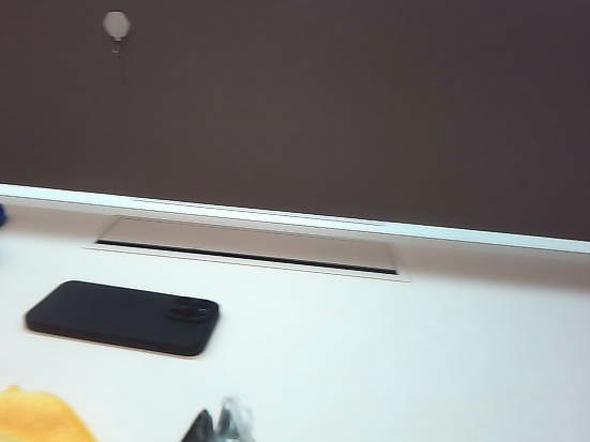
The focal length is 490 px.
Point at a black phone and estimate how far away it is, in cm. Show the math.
Pixel: (163, 322)
Edges: (37, 304), (212, 330)
Size in the image = sqrt((212 - 37)^2 + (330 - 304)^2) = 177 px
Actual size ≈ 16.4 cm
Distance = focal length * actual size / size in the image = 490 * 16.4 / 177 = 45.4 cm
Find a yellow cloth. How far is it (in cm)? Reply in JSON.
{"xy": [11, 439], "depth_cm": 25.9}
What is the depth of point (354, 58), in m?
0.619
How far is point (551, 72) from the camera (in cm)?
61.0
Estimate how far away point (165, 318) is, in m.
0.444
